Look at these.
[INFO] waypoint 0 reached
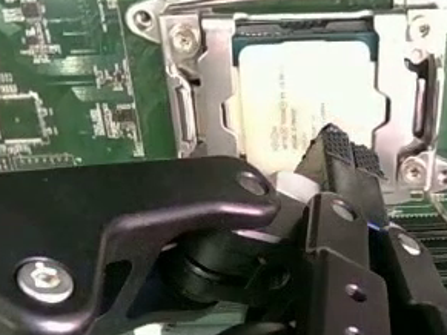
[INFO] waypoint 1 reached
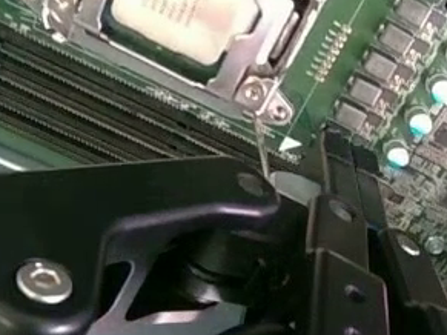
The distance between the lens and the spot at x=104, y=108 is 23.0 centimeters.
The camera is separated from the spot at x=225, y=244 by 10.6 centimeters.
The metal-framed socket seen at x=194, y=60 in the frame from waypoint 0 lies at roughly 18.6 centimeters from the camera.
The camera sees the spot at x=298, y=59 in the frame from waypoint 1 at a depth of 21.3 centimeters.
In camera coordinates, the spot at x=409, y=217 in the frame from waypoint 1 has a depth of 23.6 centimeters.
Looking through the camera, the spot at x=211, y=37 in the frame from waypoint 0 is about 17.9 centimeters away.
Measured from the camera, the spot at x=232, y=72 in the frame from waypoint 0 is 18.4 centimeters away.
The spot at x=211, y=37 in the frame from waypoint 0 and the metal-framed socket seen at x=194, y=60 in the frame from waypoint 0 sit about 1.0 centimeters from each other.
